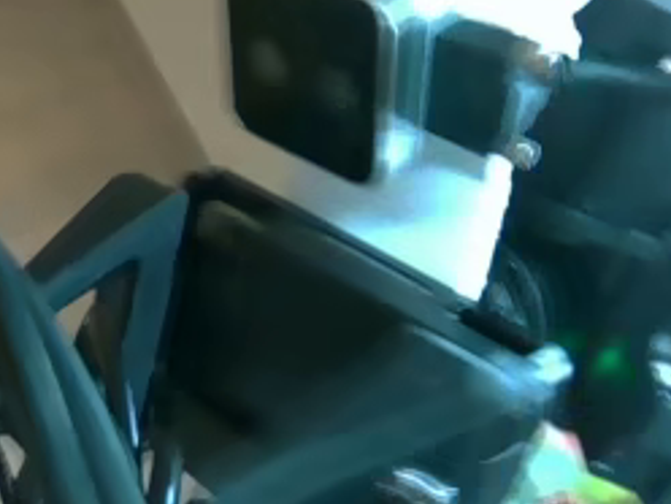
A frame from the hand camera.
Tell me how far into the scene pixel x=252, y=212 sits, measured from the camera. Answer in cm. Looks like 20 centimeters.
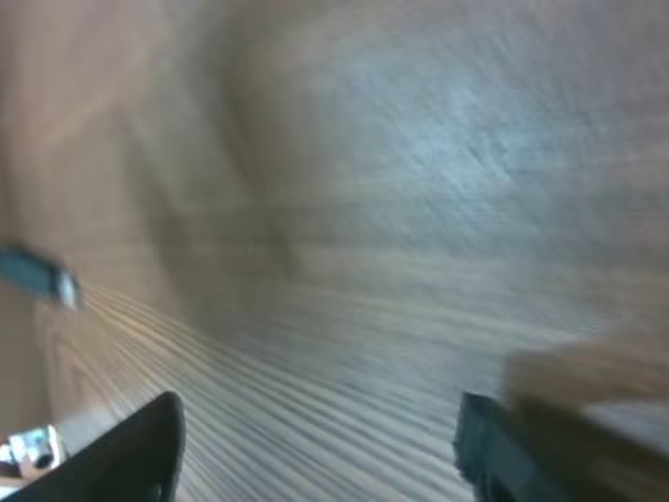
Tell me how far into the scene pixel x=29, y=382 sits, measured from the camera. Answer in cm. Looks like 73 centimeters.
